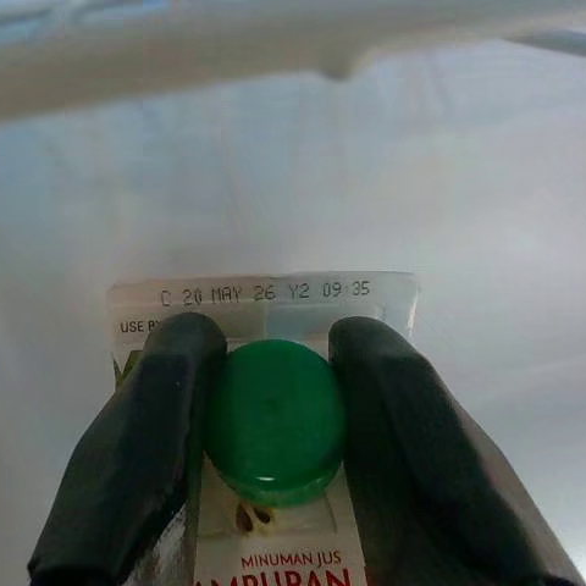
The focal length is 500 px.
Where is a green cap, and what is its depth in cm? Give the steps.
Pixel: (276, 414)
Opposite edges: (269, 506), (282, 341)
Apparent size = sqrt((282 - 269)**2 + (506 - 341)**2) = 166 px
Real size ~ 2.7 cm
Distance = focal length * real size / apparent size = 500 * 2.7 / 166 = 8.1 cm
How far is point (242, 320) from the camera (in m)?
0.11
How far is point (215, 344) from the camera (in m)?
0.09
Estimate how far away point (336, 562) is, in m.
0.09
